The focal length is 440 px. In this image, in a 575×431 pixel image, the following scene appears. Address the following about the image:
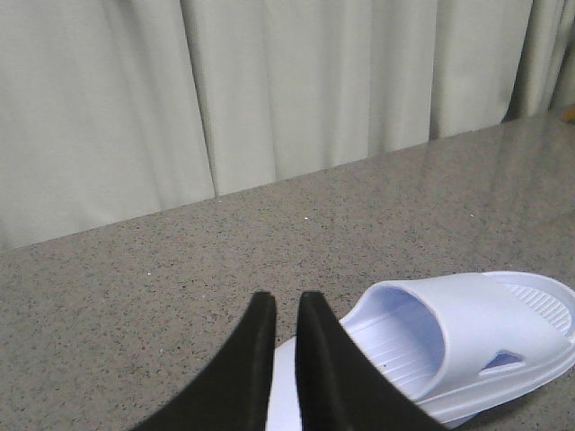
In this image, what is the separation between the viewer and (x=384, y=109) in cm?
70.2

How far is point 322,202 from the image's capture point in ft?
1.923

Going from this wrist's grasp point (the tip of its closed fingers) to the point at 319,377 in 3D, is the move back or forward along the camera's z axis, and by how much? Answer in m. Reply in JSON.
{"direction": "back", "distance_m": 0.039}

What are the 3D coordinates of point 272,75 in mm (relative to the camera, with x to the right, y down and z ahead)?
(-20, -158, 574)

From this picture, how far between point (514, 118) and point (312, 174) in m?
0.482

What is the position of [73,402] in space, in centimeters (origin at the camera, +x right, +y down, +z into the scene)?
(-16.0, 15.3, 33.3)

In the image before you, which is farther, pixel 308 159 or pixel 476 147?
pixel 476 147

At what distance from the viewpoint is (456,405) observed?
267mm

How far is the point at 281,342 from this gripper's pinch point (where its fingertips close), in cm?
27.8

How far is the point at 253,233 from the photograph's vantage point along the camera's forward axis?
0.525 m

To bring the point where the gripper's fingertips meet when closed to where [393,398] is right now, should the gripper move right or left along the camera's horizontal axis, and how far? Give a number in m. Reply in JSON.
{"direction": "right", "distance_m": 0.017}

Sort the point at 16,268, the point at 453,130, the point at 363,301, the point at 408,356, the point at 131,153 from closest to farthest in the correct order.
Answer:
the point at 408,356
the point at 363,301
the point at 16,268
the point at 131,153
the point at 453,130

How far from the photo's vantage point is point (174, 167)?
560 millimetres

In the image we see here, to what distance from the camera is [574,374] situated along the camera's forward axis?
13.73 inches

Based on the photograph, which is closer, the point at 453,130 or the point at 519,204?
the point at 519,204

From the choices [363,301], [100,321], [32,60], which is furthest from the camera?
[32,60]

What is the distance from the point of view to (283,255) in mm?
487

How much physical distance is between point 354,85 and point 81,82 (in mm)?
352

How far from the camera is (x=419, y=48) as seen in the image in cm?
65.9

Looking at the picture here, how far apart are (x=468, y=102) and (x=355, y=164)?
0.253 meters

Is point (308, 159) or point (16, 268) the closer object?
point (16, 268)

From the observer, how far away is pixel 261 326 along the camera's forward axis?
9.1cm

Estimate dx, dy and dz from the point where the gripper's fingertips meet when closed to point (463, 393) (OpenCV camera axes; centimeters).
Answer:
(10.5, 8.4, 15.0)

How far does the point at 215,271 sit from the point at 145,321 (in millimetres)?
87

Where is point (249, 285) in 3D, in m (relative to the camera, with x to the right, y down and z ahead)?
(-0.039, 0.088, 0.445)

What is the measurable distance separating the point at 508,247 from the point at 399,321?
23.0 cm

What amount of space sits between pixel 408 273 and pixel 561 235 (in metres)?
0.202
